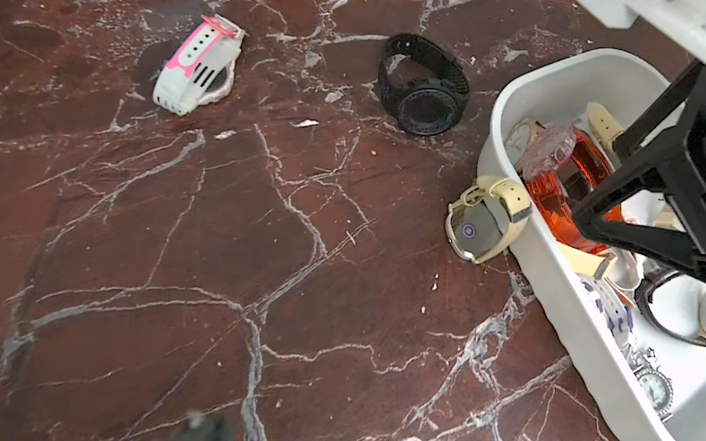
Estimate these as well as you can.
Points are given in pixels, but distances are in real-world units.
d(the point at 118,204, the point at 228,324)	8.8 centimetres.
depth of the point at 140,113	35.4 centimetres.
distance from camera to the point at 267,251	33.6 centimetres.
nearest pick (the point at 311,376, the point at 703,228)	The point at 703,228.
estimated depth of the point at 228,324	32.1 centimetres.
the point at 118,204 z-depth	33.5 centimetres.
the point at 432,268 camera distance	34.6 centimetres.
